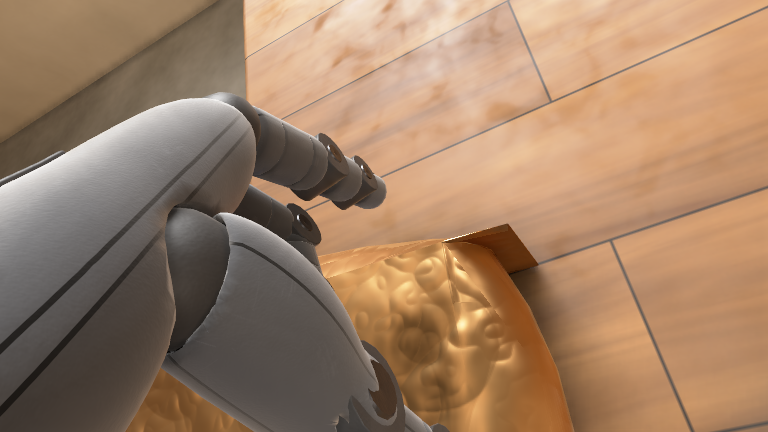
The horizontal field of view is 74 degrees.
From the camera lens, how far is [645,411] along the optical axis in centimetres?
21.7

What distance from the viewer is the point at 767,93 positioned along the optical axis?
0.242 metres

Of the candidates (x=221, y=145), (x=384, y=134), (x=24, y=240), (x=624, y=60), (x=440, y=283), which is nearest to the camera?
(x=24, y=240)

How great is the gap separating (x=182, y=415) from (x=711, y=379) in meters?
0.242

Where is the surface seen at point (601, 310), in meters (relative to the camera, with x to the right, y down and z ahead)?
(0.102, 0.044, 0.240)

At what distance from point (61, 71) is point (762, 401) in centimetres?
271.3

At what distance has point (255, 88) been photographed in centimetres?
43.4

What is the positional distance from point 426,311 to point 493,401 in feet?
0.144

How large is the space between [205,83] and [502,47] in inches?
70.69

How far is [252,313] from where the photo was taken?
8.4cm

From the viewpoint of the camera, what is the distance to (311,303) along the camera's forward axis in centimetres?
9.2

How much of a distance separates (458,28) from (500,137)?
9.7 cm

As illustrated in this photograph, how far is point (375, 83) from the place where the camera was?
14.50 inches

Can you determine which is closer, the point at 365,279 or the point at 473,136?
the point at 365,279

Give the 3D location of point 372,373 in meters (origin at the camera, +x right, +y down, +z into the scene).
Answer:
(-0.002, 0.033, 0.107)

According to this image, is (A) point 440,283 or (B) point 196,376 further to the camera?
(A) point 440,283

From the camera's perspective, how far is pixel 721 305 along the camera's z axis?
0.716ft

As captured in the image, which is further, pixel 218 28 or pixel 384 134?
pixel 218 28

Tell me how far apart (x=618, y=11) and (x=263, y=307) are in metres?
0.294

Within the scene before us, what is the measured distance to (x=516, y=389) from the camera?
0.645 ft

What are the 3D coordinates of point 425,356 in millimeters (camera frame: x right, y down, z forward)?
(17, 57, 209)

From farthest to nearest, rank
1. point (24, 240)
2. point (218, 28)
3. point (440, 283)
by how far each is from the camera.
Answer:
point (218, 28) > point (440, 283) > point (24, 240)

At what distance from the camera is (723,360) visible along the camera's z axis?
21.1cm
